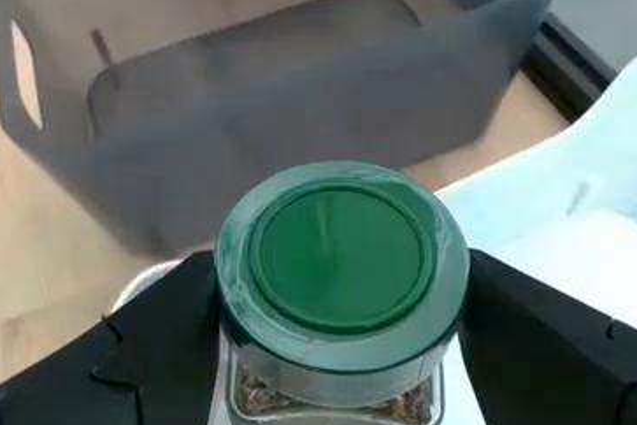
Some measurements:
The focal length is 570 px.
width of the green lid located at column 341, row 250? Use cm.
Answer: roughly 3.0 centimeters
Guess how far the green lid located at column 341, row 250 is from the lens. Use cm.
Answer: Depth: 9.6 centimeters.
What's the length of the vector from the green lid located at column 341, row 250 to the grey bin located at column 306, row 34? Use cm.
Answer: 22.0 centimeters or so.
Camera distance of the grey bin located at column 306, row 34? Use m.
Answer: Approximately 0.298 meters.
